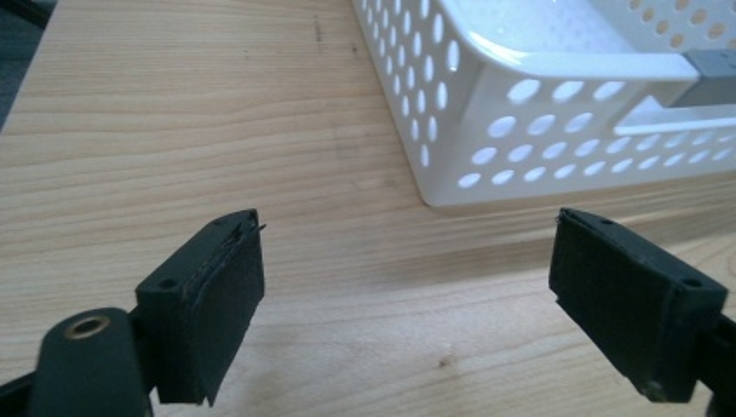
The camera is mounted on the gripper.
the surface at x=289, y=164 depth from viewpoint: 17.3 centimeters
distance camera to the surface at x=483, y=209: 17.1 centimeters
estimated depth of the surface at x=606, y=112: 12.6 centimeters
